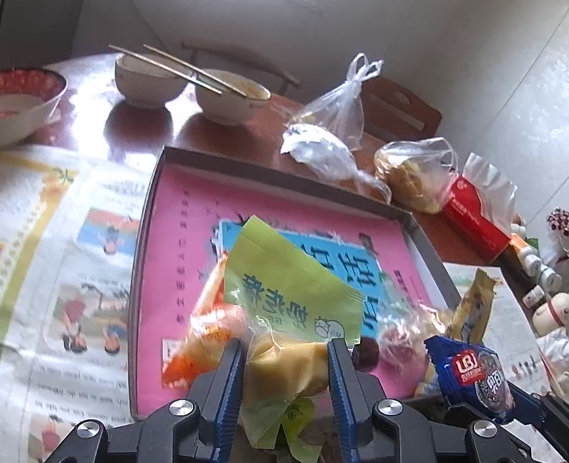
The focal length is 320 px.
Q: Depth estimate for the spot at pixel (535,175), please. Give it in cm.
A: 79.5 centimeters, roughly.
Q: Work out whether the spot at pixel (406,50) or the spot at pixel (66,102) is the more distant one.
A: Probably the spot at pixel (406,50).
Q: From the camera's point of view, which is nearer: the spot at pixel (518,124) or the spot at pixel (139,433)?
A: It looks like the spot at pixel (139,433) is nearer.
